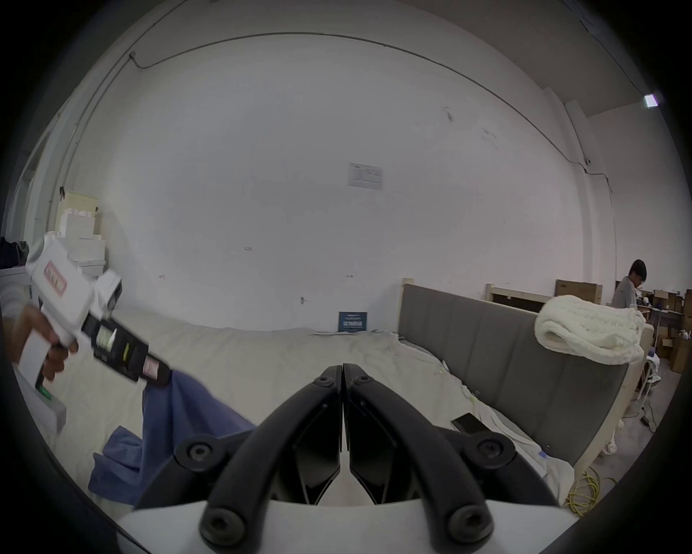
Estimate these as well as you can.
Taking the surface at (487, 402) as the reference, the surface at (447, 335) is farther away by 0.282 m.
From the viewpoint of this photo, the surface at (503, 395) is 0.383 m away.
How much farther the surface at (447, 228) is than the surface at (312, 377) from the camera: 0.681 m.
The camera is separated from the surface at (378, 181) by 1.212 m.
The depth of the surface at (404, 307) is 1.131 m.
In the real scene, the surface at (404, 307) and the surface at (378, 181) are separated by 0.798 m, point to point.
